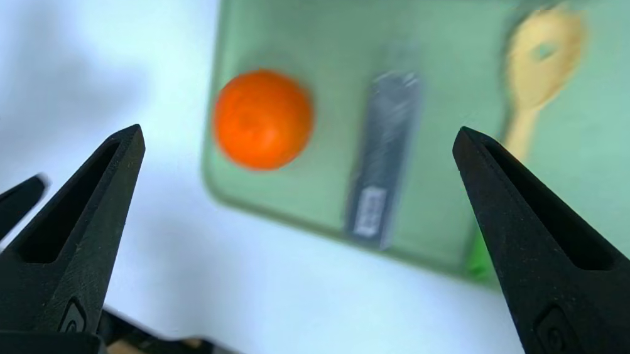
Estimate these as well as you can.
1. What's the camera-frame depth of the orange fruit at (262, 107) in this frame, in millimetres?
about 267mm
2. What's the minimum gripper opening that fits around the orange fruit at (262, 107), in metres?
about 0.07m
